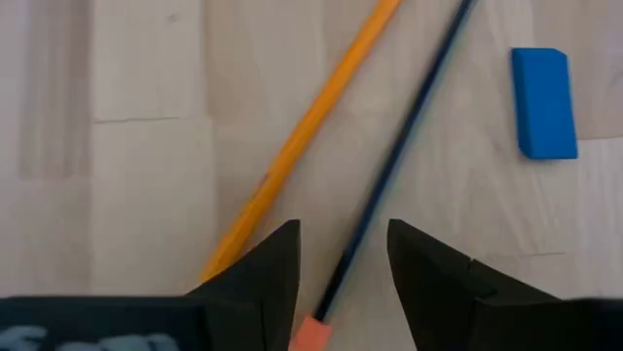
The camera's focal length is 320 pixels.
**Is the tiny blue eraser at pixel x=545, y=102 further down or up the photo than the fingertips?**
The tiny blue eraser at pixel x=545, y=102 is further up in the photo.

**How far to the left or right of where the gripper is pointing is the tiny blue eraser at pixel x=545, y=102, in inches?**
3.4 in right, roughly.

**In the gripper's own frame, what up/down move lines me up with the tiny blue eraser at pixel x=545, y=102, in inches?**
Go 1.5 in up.

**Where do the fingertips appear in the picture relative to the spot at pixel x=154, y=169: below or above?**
In the picture, the fingertips are below the spot at pixel x=154, y=169.

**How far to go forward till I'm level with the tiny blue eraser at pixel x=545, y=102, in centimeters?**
3.7 cm more.

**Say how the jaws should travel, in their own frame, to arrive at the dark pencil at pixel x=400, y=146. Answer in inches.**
It's 1.0 in right, 0.9 in up and 1.2 in forward.

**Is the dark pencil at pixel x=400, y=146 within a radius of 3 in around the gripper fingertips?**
yes

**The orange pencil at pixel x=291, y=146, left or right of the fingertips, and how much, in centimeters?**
1.9 cm left, approximately.

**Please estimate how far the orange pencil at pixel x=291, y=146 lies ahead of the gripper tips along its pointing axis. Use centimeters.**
Something like 2.5 cm.

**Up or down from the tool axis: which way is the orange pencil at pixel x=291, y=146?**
You'd move up.

